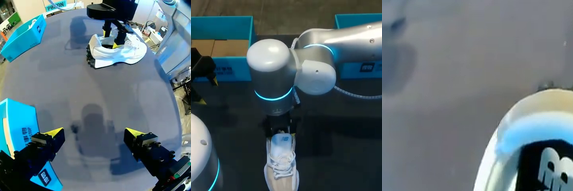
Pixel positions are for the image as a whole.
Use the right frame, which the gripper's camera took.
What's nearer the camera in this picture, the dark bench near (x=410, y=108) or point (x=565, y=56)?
point (x=565, y=56)
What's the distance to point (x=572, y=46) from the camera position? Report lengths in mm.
about 188 mm
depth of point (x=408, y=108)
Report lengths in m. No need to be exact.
about 0.23 m
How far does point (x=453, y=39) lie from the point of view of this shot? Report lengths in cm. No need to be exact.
about 24 cm
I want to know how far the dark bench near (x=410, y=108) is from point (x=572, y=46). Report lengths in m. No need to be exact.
about 0.19 m
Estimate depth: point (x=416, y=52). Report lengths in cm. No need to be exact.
about 25 cm
